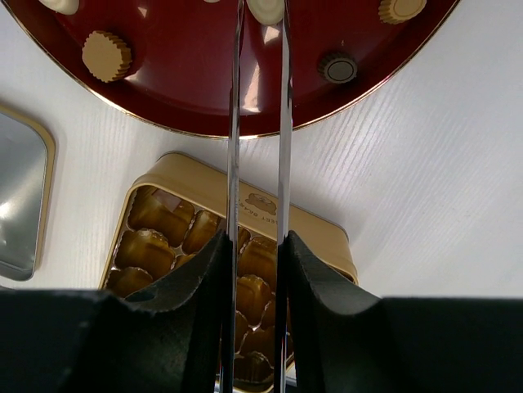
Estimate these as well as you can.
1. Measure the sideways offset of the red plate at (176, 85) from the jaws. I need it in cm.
6.0 centimeters to the left
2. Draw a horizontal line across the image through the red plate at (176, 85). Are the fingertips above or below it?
below
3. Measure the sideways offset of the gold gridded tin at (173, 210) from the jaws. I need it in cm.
6.4 centimeters to the left
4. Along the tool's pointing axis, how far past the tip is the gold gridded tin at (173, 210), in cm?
approximately 6.2 centimeters
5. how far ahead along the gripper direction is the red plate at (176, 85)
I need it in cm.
approximately 12.6 centimeters
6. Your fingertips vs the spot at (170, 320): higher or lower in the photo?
higher
